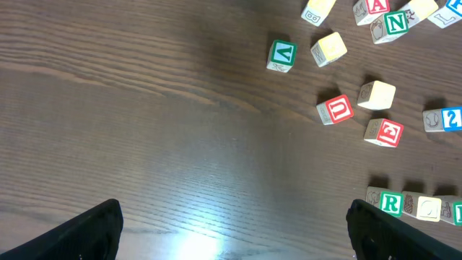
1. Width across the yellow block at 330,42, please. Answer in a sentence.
The width across the yellow block at 330,42 works out to 29 mm.
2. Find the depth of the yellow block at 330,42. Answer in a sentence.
The camera is separated from the yellow block at 330,42 by 299 mm.
